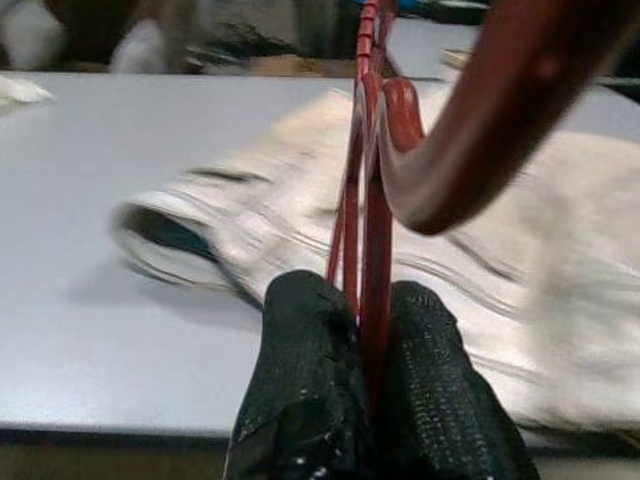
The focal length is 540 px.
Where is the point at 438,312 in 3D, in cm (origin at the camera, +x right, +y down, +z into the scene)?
(1.7, 1.1, 8.0)

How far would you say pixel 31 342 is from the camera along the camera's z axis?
304 millimetres

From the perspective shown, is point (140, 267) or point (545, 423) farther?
point (140, 267)

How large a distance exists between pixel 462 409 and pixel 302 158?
437 millimetres

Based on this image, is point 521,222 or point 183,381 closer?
point 183,381

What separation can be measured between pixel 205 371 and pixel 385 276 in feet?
0.749

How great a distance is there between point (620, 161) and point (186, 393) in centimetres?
36.6

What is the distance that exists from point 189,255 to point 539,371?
22.5 cm

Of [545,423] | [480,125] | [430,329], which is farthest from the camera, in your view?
[545,423]

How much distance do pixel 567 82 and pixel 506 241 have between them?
33.4cm

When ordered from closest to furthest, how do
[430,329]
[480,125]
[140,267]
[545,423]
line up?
[480,125] → [430,329] → [545,423] → [140,267]

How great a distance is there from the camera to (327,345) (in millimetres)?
68

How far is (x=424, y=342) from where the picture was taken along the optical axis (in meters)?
0.072

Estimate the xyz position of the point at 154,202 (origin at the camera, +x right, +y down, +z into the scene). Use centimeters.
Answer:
(-10.4, -2.3, 33.9)

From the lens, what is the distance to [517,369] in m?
0.276

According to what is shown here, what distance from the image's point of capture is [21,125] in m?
0.649

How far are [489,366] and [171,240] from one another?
216 mm

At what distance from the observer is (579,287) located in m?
0.297

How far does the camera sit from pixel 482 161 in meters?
0.053

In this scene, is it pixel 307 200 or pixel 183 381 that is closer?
pixel 183 381

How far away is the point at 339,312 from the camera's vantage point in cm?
7.6

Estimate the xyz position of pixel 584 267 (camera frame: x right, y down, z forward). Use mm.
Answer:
(146, 15, 304)

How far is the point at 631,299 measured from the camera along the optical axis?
26.9 cm
